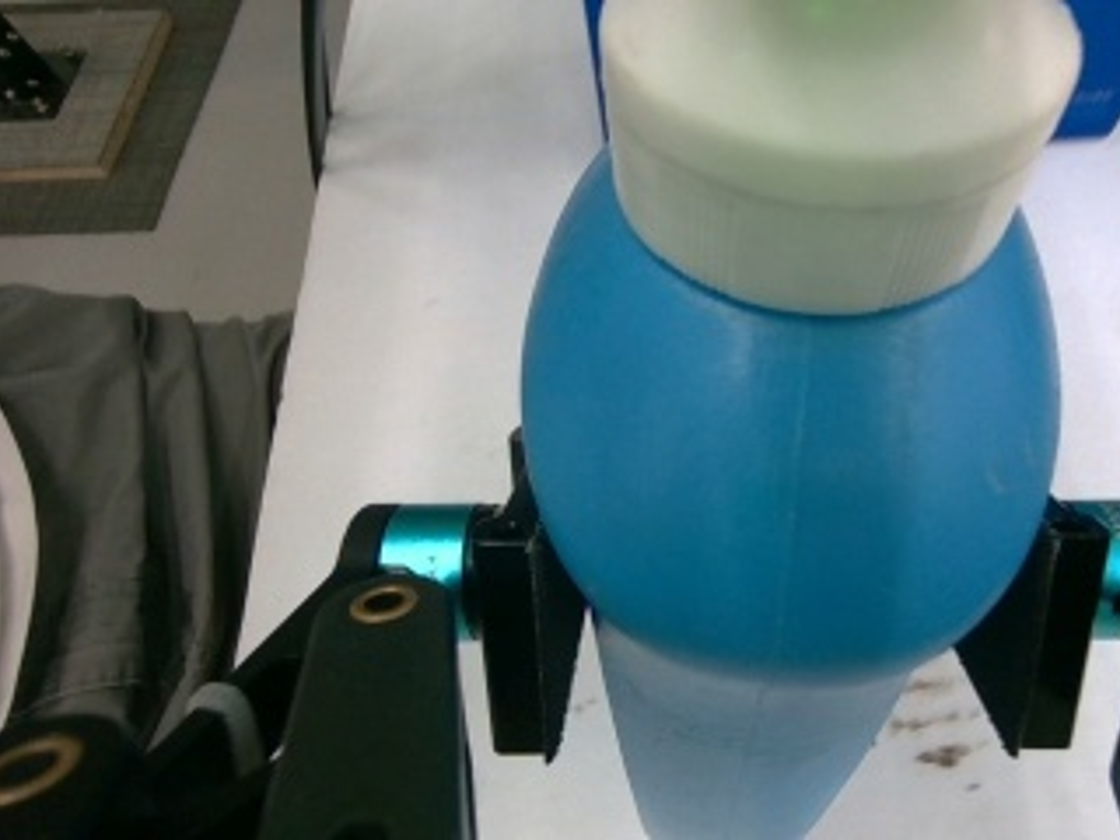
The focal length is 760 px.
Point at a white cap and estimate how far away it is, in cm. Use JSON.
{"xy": [831, 127], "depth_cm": 4.3}
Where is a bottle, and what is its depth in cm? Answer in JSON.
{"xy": [792, 351], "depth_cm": 5.4}
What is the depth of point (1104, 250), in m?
0.34
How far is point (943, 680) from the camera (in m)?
0.26
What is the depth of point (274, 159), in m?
1.31
